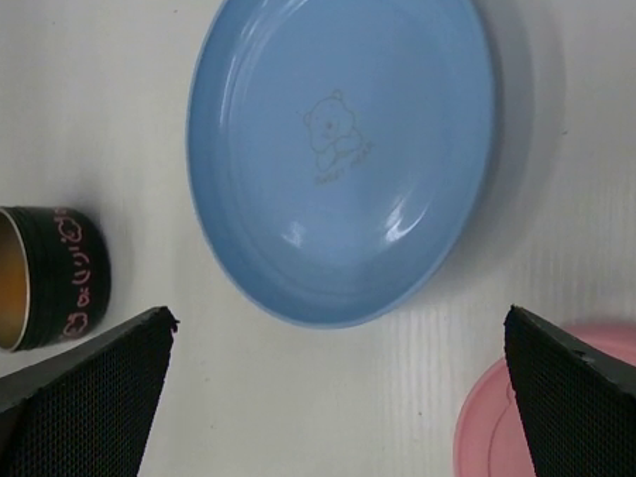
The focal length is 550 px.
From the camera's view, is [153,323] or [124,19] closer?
[153,323]

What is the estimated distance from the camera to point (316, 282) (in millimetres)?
302

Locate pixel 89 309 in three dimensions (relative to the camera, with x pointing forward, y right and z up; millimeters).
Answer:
(455, -184, -58)

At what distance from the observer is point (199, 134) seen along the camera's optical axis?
1.119ft

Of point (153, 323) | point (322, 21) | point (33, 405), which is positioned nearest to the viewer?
point (33, 405)

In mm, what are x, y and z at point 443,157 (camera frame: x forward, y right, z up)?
(249, 57, 37)

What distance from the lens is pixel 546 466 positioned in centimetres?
11.2

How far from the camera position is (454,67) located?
24.1 centimetres

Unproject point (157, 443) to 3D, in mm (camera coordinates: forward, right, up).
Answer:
(432, -124, -159)

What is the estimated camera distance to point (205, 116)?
340mm

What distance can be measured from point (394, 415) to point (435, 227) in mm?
101

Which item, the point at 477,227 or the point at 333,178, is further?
the point at 333,178

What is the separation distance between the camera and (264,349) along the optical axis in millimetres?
345

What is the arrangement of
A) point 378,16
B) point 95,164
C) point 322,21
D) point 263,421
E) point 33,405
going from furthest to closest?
1. point 95,164
2. point 263,421
3. point 322,21
4. point 378,16
5. point 33,405

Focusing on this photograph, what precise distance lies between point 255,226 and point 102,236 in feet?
0.663

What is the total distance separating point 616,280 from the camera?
207 millimetres

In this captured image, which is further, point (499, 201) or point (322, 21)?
point (322, 21)

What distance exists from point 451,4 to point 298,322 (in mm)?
167

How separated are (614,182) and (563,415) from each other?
0.446ft

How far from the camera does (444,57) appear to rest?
0.245 meters

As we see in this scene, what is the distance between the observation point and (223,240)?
13.07 inches

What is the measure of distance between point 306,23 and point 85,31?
0.268 metres

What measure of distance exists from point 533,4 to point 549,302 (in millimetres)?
124
